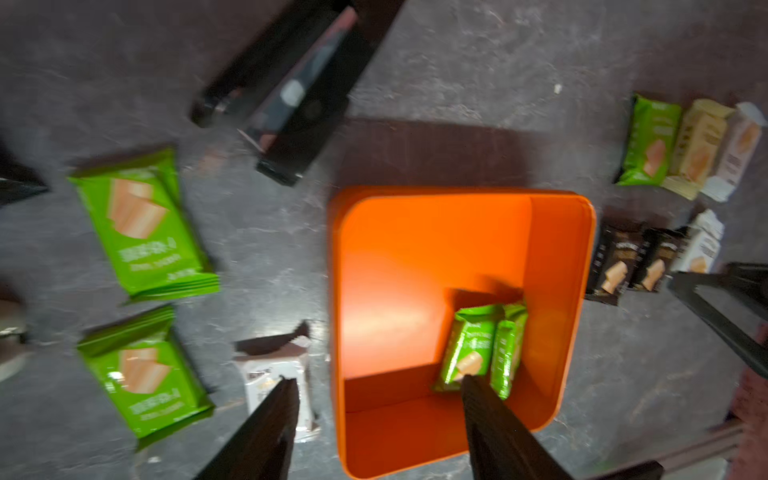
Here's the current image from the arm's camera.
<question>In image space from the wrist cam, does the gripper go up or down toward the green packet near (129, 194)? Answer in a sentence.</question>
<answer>To line up on the green packet near (129, 194), the camera view shows the gripper should go up.</answer>
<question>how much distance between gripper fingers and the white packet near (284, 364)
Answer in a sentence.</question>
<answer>The white packet near (284, 364) is located 5.1 in from the end effector's fingertips.</answer>
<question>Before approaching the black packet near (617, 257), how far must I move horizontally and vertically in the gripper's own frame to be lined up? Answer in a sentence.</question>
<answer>To line the gripper up with the black packet near (617, 257) in its own frame, it should move 9.3 in right and 2.0 in down.</answer>
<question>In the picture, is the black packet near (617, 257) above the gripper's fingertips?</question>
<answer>Yes.</answer>
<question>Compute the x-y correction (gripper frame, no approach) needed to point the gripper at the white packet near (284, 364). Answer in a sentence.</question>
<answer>The sideways and vertical offset from the gripper's axis to the white packet near (284, 364) is 2.8 in left and 3.1 in down.</answer>
